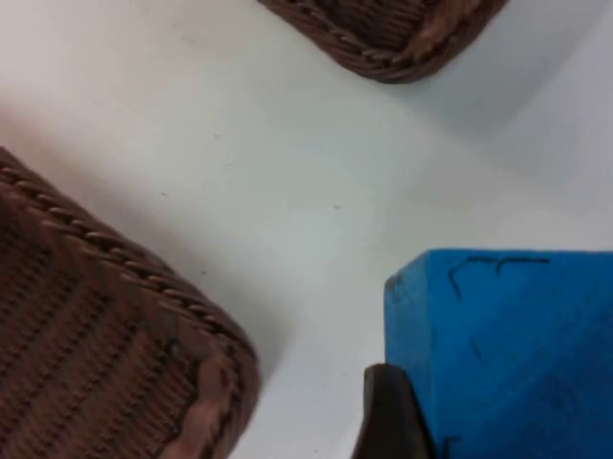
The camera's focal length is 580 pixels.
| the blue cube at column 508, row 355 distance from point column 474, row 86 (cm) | 30 |
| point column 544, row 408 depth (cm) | 9 |
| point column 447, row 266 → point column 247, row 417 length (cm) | 19 |
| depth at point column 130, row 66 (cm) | 37 |
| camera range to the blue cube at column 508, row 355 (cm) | 9 |
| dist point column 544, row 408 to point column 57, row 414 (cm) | 29 |
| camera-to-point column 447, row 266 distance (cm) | 10 |
